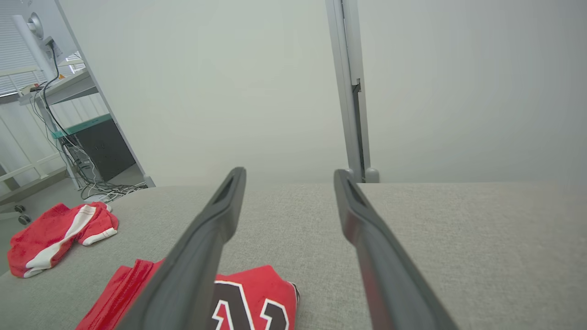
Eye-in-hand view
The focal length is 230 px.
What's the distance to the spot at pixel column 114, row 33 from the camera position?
It's roughly 768 millimeters from the lens.
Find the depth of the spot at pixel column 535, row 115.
461 millimeters from the camera.
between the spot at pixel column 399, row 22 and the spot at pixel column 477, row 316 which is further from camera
The spot at pixel column 399, row 22 sits farther back.
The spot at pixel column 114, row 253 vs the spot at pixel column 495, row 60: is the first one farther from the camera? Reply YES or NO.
NO.
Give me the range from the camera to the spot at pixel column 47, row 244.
The spot at pixel column 47, row 244 sits about 400 millimeters away.
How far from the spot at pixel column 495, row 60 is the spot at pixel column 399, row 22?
Best guess: 213 millimeters.
